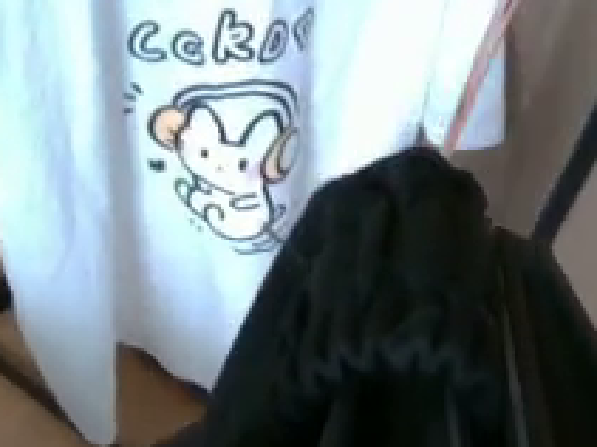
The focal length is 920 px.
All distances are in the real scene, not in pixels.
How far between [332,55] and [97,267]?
0.954ft

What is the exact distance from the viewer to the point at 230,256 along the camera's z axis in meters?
0.924

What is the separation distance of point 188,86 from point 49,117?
114mm

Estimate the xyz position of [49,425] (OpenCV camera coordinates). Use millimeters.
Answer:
(-384, 317, 1473)

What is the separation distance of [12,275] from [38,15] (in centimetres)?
28.4

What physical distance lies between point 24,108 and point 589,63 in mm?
482

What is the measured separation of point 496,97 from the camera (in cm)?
85.3

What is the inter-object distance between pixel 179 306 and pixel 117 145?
0.270m

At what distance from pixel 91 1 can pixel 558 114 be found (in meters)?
0.456

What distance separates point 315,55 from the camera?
32.15 inches

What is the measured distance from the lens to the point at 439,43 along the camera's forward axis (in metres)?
0.836

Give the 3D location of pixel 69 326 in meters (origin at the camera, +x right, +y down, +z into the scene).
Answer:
(-0.221, 0.102, 0.929)

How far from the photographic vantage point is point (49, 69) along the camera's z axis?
700 millimetres

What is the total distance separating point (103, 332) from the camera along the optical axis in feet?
3.164

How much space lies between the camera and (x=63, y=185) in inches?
31.03

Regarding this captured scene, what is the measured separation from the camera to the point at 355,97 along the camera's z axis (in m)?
0.882

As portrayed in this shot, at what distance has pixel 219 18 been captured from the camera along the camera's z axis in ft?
2.371

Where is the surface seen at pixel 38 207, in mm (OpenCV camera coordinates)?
(-210, -11, 788)
